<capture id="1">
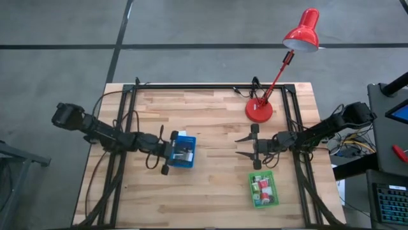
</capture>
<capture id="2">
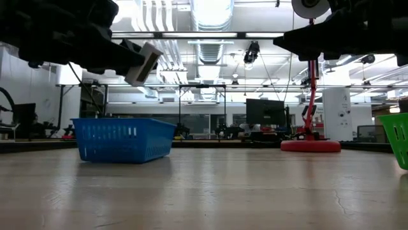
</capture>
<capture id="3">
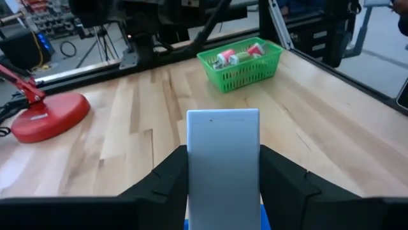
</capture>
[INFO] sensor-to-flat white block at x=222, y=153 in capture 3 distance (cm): 9.2
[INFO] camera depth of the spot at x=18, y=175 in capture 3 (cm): 33.0
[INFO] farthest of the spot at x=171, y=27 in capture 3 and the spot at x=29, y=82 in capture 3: spot at x=171, y=27 in capture 3
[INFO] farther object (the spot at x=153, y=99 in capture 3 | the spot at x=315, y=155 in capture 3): spot at x=153, y=99 in capture 3
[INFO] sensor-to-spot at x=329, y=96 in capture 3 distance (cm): 34.9
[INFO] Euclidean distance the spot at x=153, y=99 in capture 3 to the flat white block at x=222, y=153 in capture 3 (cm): 38.1
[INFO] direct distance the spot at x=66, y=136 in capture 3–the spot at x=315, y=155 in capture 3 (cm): 42.8
